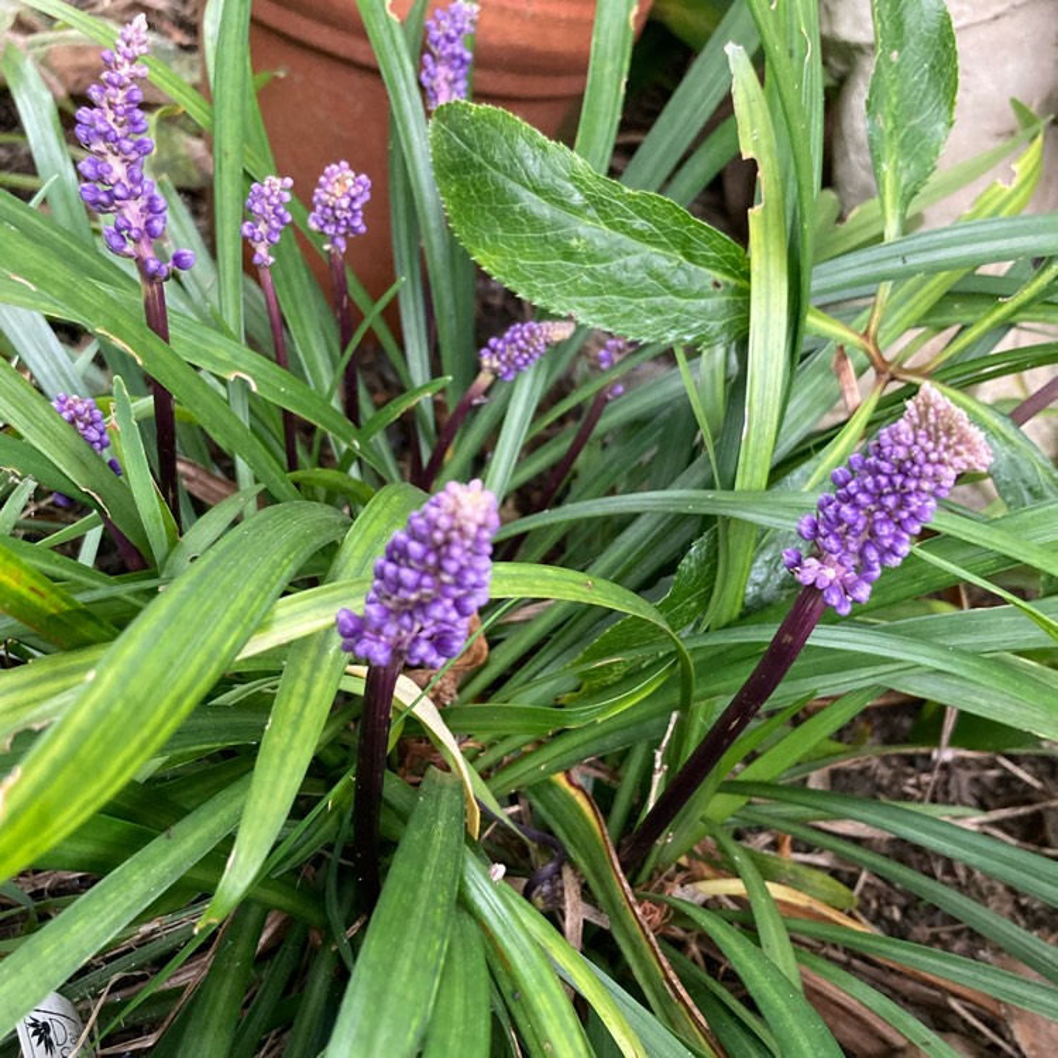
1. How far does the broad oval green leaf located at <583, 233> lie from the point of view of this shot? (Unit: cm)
Around 40.9 centimeters.
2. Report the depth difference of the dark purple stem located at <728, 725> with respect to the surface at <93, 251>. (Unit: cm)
Around -6.9 centimeters.
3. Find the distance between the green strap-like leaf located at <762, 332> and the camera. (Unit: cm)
Around 41.0 centimeters.
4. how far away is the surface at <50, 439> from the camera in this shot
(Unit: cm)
Around 38.2 centimeters.
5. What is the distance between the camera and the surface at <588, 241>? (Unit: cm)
Around 41.0 centimeters.
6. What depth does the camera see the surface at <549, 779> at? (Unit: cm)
Around 44.6 centimeters.
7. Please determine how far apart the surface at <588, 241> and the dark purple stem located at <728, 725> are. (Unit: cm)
Around 14.2 centimeters.
